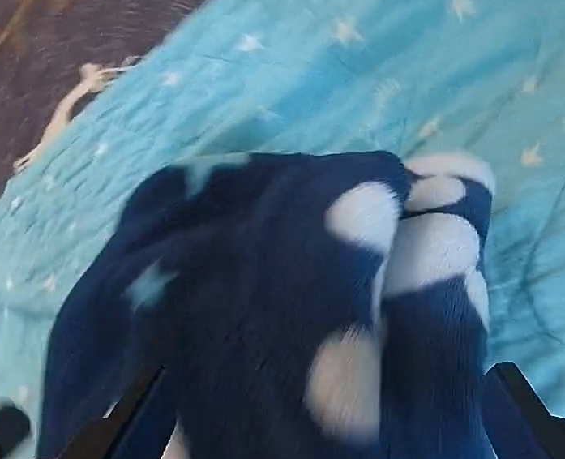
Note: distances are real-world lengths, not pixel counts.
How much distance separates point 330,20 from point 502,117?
0.646ft

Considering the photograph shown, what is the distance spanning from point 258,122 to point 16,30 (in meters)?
0.573

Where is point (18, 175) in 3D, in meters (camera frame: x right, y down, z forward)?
(-0.388, -0.079, 0.662)

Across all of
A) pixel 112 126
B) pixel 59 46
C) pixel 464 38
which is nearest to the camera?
pixel 464 38

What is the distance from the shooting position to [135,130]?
0.529m

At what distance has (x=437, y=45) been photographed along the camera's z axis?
0.392 m

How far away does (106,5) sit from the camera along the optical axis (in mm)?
614

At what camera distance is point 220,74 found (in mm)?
483

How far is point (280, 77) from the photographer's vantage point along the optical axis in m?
0.449

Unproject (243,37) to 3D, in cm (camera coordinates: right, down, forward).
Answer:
(-4.1, -19.1, 47.7)

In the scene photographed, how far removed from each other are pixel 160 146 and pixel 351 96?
0.207 metres

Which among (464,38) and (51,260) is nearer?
(464,38)

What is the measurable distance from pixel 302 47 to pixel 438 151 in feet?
0.584

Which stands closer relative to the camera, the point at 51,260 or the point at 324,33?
the point at 324,33

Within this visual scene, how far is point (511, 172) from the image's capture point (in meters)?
0.263

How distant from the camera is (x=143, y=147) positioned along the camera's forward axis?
0.520m

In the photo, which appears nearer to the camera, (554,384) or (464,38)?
(554,384)

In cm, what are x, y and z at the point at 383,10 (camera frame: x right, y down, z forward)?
(8.6, -19.4, 40.9)

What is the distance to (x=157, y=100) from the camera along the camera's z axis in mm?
519

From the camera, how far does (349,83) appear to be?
16.67 inches

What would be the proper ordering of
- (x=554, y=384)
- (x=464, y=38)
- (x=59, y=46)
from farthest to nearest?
(x=59, y=46), (x=464, y=38), (x=554, y=384)

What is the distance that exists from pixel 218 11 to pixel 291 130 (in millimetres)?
172

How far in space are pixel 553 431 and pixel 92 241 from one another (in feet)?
1.767
